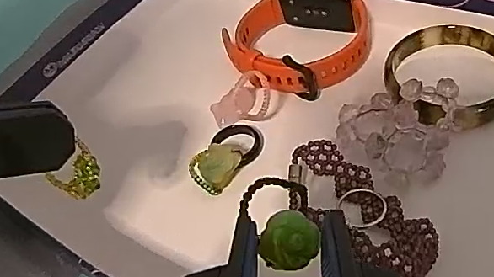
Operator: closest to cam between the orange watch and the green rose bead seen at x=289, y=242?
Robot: The green rose bead
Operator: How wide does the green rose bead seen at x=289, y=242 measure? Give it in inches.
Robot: 0.6 inches
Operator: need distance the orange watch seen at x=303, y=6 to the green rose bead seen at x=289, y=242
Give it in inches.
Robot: 6.4 inches
